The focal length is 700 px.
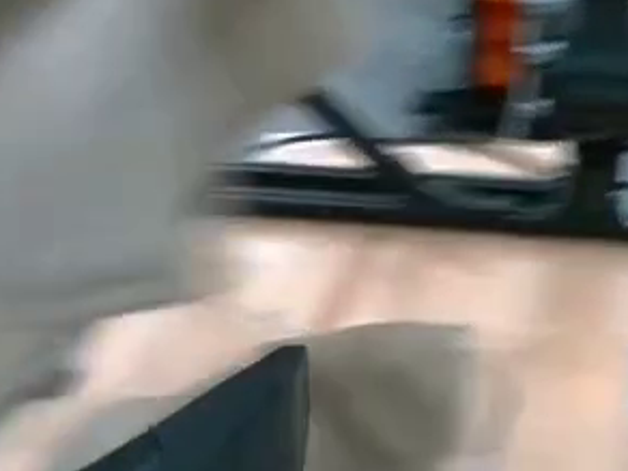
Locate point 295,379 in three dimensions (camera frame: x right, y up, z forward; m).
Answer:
(-0.002, -0.019, 0.094)

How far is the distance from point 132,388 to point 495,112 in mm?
2335

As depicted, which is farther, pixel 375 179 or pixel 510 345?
pixel 375 179

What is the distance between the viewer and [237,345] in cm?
50.4

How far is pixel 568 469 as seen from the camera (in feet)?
1.21

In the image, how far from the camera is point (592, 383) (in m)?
0.42

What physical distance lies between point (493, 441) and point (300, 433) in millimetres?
331

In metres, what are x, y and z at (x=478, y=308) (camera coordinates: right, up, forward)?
(0.123, -0.054, 0.503)

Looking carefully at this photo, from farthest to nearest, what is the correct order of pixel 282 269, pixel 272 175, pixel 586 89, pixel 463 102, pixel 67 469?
pixel 463 102 > pixel 272 175 > pixel 282 269 > pixel 586 89 > pixel 67 469

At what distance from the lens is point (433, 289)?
20.92 inches

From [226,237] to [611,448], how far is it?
37.8 centimetres

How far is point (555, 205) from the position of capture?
570 mm

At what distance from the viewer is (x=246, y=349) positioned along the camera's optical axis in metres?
0.50

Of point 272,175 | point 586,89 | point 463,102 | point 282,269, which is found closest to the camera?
point 586,89

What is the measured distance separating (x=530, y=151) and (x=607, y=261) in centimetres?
18.1

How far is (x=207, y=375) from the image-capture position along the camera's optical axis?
0.48 metres

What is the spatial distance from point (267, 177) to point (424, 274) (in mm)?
212

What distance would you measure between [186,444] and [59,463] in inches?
15.63

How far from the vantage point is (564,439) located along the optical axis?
0.39 m

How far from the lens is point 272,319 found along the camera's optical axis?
20.71 inches

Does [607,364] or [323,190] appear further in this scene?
[323,190]

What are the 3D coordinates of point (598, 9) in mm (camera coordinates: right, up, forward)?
(208, 165, 485)

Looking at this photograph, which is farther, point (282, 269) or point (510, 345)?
point (282, 269)
